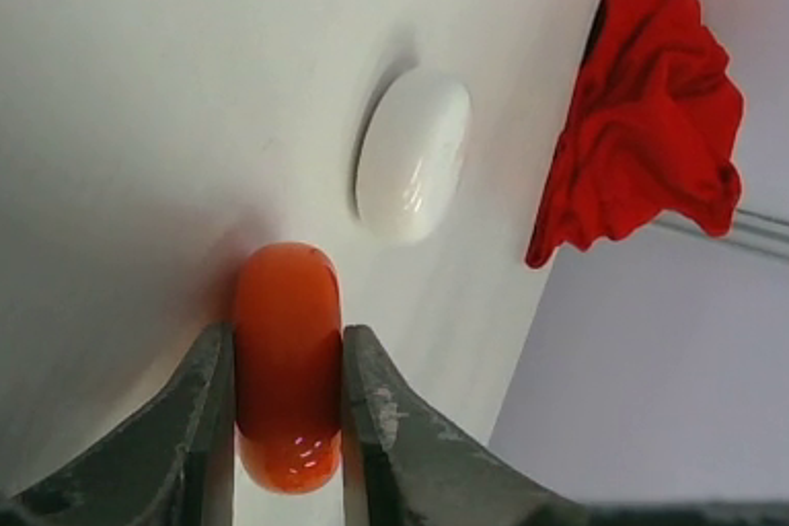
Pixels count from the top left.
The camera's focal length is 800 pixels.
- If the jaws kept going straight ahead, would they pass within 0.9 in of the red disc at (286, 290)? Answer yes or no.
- yes
